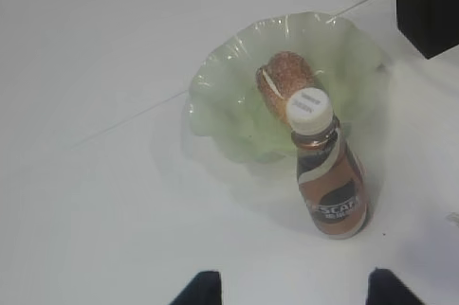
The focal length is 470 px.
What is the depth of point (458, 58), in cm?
53.0
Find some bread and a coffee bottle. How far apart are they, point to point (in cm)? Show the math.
Bread: pixel (286, 73), depth ≈ 49.3 cm
Coffee bottle: pixel (328, 170), depth ≈ 36.0 cm
Gap across the image ≈ 11.0 cm
Depth gap = 49.3 - 36.0 = 13.3 cm
Straight-line distance = √(gap across the image² + depth gap²) = √(11.0² + 13.3²) = 17.3 cm
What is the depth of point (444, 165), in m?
0.460
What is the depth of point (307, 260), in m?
0.443
